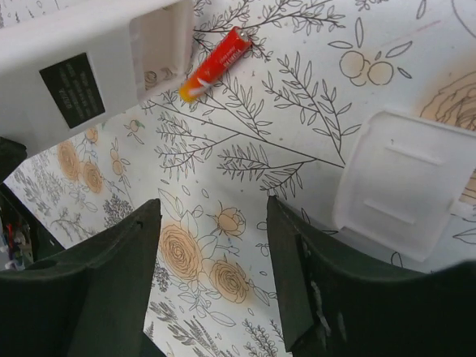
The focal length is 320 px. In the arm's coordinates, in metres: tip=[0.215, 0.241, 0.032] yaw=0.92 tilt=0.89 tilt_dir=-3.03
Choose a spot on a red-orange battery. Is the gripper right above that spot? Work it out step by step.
Red-orange battery: at (237, 42)
Going straight down, the gripper lands at: (240, 194)
Error right in the picture ≈ 0.005 m
Error up in the picture ≈ 0.072 m
Picture right, in the arm's axes = (cos(yaw), sin(yaw)) = (cos(0.92), sin(0.92)) = (0.606, 0.796)
Picture up, in the arm's axes = (-sin(yaw), cos(yaw)) = (-0.796, 0.606)
Move = error right * picture right + error up * picture up = 0.005 * (0.606, 0.796) + 0.072 * (-0.796, 0.606) = (-0.054, 0.048) m
Target = tip + move = (0.215, 0.241) + (-0.054, 0.048) = (0.161, 0.289) m
Length of the move = sqrt((-0.054)^2 + 0.048^2) = 0.072 m
Lined up (within 0.02 m)? 0.072 >= 0.02, so no
